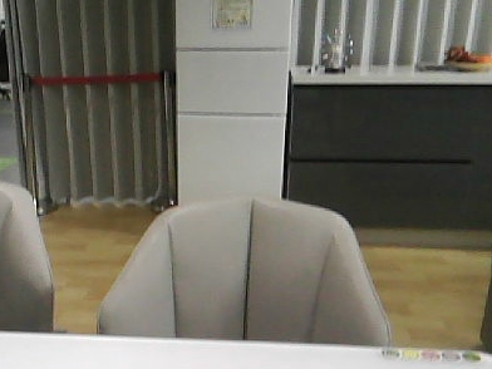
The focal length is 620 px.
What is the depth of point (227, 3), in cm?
305.4
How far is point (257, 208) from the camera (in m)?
1.107
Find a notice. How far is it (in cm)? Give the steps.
Position in the image: (241, 6)
Edge pixels: (212, 0), (252, 0)
Apparent span = 252 − 212 = 40 px
True span ≈ 19.7 cm
Depth = focal length × true span ÷ apparent span = 620 × 19.7 ÷ 40 = 305.4 cm
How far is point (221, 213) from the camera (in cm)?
110.8
